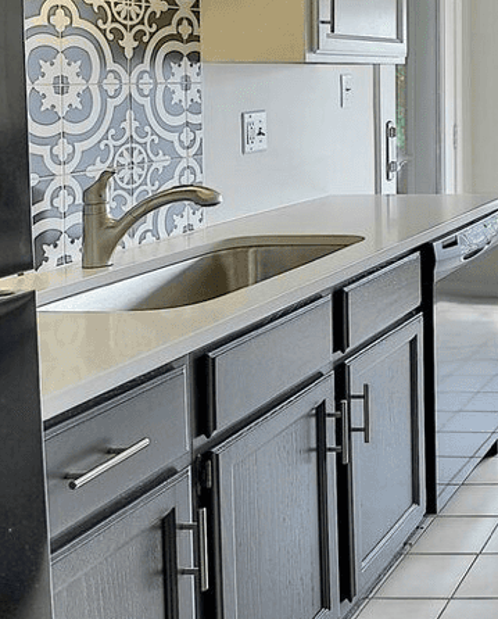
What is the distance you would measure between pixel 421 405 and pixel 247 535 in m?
1.37

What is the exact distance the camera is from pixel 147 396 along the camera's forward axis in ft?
6.68

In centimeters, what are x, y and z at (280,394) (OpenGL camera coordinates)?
(6, -16, -266)

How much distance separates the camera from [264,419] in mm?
2542

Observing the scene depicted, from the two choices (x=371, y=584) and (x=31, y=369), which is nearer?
(x=31, y=369)

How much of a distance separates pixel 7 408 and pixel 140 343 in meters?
0.98

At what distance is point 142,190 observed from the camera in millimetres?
3624

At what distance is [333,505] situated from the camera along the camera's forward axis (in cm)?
300

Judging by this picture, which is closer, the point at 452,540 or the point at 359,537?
the point at 359,537

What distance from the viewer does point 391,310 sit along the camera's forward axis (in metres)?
3.45

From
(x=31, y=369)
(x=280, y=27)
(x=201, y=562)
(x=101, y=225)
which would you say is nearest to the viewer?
(x=31, y=369)

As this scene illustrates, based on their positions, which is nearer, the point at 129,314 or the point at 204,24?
the point at 129,314

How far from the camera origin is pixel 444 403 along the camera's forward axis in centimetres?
395

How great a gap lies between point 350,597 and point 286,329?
2.52 feet

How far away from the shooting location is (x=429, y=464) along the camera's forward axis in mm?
3873

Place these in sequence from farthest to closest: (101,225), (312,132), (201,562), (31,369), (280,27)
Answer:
(312,132) → (280,27) → (101,225) → (201,562) → (31,369)

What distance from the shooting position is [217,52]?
3.88m

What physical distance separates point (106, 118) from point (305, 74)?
1.67 m

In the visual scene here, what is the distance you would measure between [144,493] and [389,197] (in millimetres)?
2933

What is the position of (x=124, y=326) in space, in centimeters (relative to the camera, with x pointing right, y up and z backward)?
(-19, -3, -224)

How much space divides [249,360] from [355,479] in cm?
77

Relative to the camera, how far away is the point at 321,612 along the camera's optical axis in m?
2.96

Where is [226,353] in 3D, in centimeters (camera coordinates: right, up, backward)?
(-4, -7, -234)
